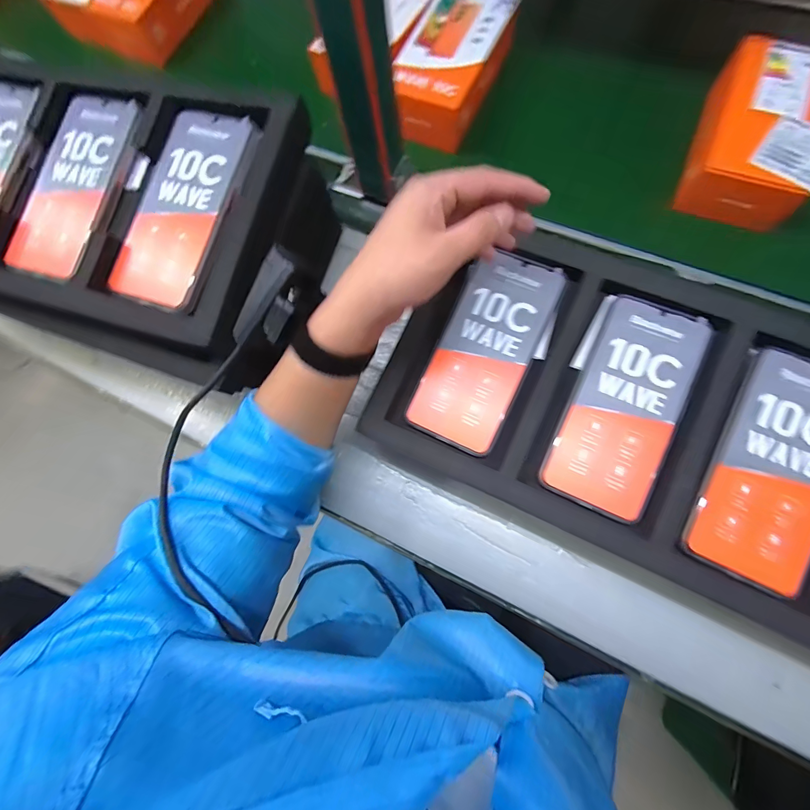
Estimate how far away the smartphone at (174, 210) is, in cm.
31.5
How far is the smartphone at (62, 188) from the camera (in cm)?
33.8
